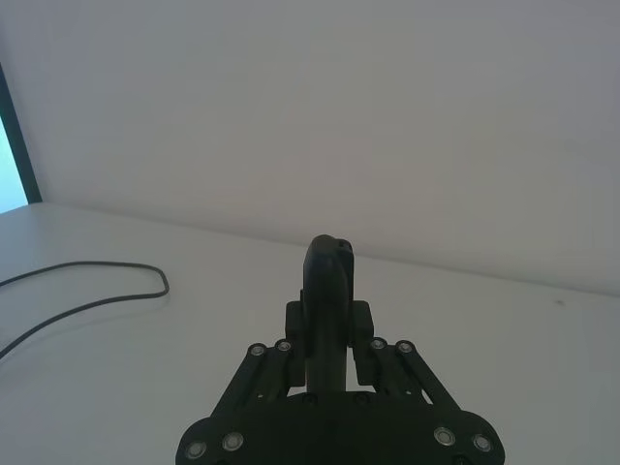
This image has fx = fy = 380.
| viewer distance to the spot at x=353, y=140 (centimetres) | 53.3 |
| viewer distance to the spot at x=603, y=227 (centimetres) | 47.3 |
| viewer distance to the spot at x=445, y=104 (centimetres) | 47.5 |
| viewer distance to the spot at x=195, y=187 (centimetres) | 65.8 |
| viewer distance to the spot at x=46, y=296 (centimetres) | 46.2 |
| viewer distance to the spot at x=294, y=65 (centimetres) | 51.6 |
